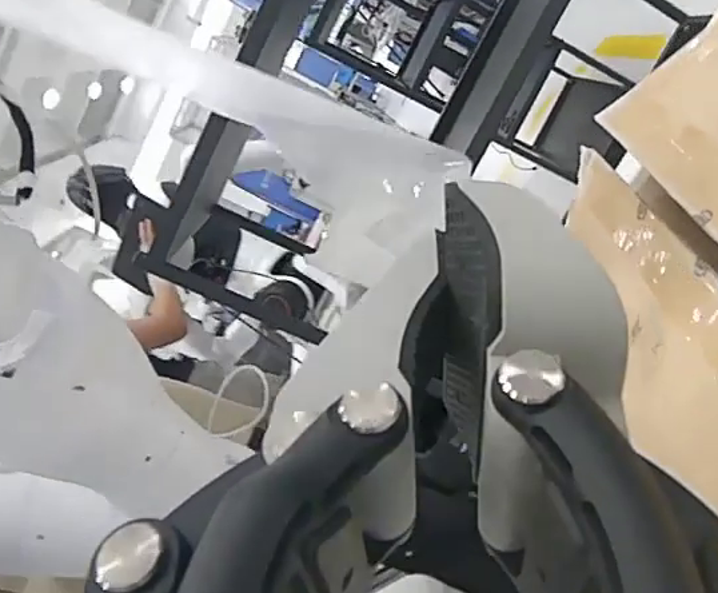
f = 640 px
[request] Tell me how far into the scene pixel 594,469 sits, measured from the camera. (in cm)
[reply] 7cm
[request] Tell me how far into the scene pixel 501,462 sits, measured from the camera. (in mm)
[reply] 91mm
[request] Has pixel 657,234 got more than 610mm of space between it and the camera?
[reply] No
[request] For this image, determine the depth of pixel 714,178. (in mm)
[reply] 263mm
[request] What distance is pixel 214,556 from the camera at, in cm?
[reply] 8cm
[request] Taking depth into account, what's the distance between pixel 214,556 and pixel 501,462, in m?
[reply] 0.04m
